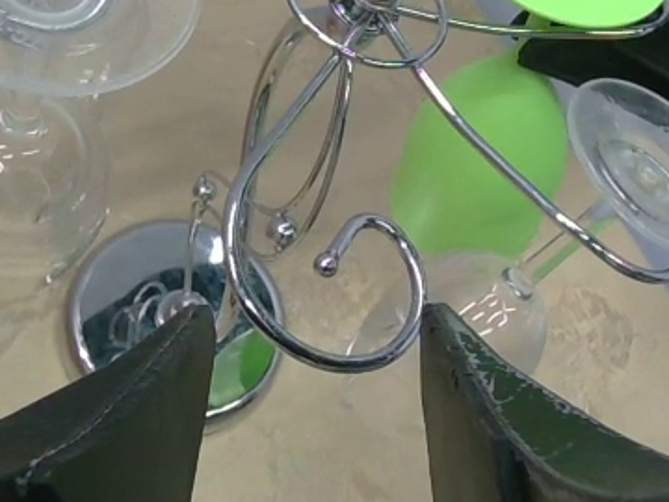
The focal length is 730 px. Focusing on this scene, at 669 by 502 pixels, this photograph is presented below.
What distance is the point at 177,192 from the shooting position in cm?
53.5

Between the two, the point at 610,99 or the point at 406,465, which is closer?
the point at 610,99

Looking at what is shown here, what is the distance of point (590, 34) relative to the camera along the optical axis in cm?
27.0

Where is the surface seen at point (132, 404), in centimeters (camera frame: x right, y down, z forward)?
(-2.6, 1.9, 9.4)

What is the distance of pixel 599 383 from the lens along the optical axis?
0.615 meters

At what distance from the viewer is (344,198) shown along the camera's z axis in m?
0.593

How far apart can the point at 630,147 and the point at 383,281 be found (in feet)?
1.197

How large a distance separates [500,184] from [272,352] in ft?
0.784

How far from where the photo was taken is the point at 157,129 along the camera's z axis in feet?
1.809

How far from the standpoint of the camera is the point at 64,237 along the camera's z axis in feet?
1.603

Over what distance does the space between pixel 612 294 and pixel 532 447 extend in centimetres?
63.5

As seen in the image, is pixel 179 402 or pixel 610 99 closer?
pixel 179 402

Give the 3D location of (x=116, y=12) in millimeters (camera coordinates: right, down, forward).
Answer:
(-49, -54, 160)

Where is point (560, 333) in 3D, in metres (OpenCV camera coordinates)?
(0.194, 0.071, 0.621)

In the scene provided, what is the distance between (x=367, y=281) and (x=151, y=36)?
1.369 feet

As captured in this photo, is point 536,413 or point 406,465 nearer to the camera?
point 536,413

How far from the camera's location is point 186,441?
0.123 m

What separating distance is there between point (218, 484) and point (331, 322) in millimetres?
140

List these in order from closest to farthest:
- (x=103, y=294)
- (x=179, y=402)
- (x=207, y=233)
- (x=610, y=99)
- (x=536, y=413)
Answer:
(x=536, y=413), (x=179, y=402), (x=610, y=99), (x=103, y=294), (x=207, y=233)

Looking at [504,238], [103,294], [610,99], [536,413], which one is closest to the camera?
[536,413]

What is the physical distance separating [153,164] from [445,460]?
1.515 ft

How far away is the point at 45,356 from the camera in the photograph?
454mm

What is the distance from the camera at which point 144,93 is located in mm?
561
